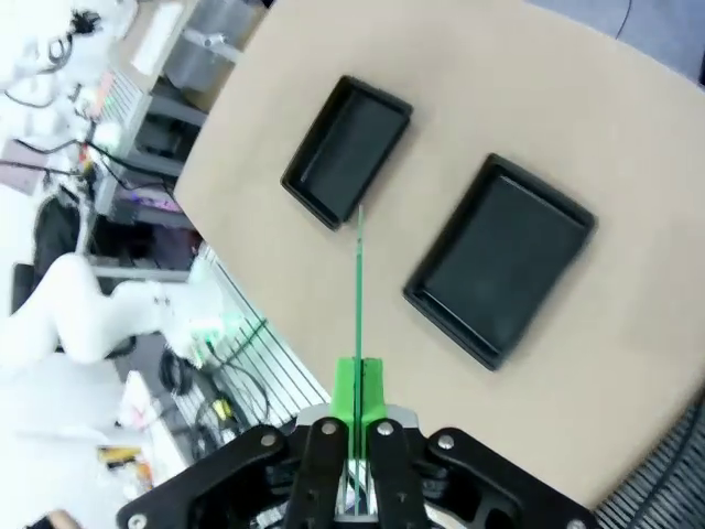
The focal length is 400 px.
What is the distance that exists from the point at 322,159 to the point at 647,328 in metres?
0.48

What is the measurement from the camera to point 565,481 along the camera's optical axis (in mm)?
342

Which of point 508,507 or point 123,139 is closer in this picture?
point 508,507

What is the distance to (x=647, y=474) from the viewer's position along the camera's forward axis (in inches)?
10.76

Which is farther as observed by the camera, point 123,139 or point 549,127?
point 123,139

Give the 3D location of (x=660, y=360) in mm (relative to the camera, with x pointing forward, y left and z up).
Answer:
(299, -306, -84)

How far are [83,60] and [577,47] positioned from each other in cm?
296.8

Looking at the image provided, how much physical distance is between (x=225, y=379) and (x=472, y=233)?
0.69 meters

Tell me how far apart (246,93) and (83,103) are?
6.268 feet

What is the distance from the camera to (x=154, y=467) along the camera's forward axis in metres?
1.00

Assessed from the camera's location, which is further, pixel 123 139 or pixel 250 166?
pixel 123 139

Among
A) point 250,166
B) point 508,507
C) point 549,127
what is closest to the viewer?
point 508,507

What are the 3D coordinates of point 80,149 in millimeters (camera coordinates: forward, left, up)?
(1614, 1386, 648)

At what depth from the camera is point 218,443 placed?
0.89 metres

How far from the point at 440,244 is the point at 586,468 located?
298mm

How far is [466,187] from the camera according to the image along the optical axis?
1.437 ft

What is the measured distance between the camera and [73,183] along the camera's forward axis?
5.670ft

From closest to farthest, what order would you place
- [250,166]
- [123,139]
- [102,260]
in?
[250,166], [123,139], [102,260]

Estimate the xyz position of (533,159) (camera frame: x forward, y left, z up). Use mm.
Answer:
(392, -201, 129)

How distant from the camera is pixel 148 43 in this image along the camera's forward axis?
4.573 feet

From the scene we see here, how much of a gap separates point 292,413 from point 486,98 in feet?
2.15

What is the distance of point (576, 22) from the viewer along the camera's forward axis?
1.161 ft

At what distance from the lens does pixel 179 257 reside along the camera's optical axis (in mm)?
2437
